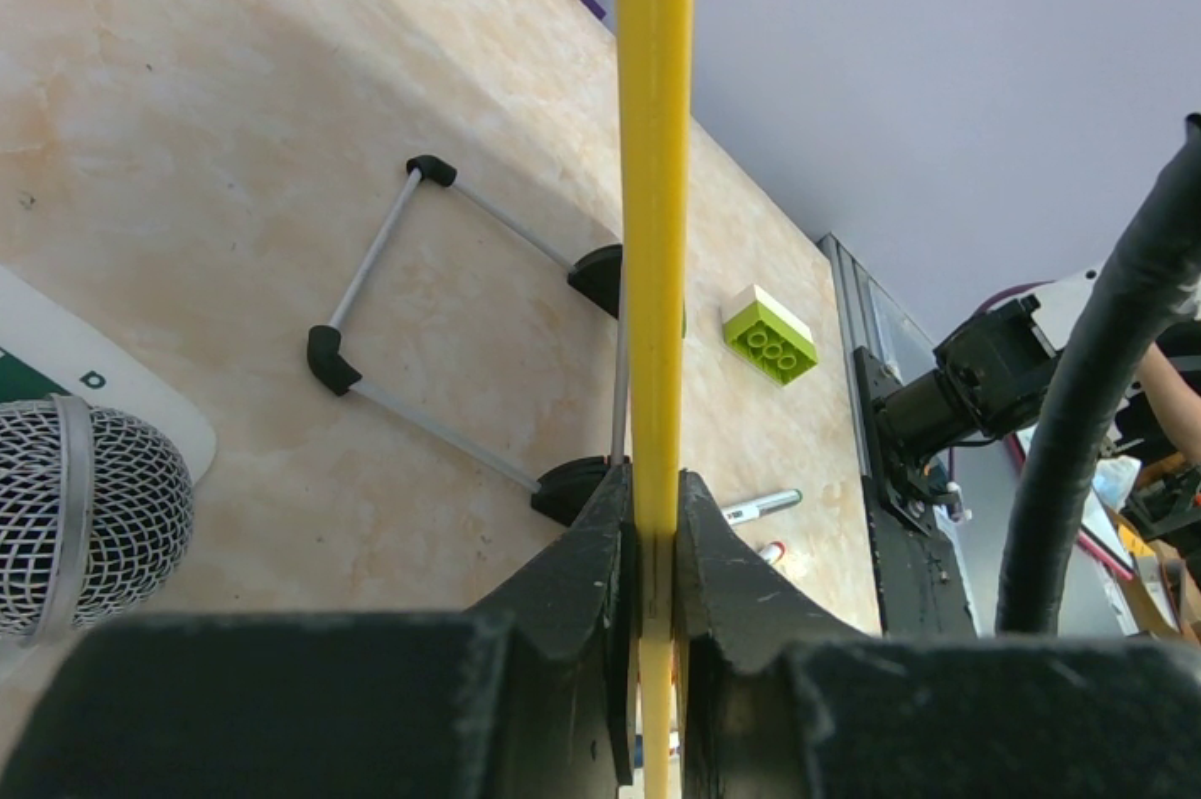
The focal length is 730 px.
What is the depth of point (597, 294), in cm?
40.1
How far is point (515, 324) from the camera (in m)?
0.346
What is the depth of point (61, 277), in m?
0.207
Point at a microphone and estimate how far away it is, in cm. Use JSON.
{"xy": [58, 477], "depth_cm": 14.2}
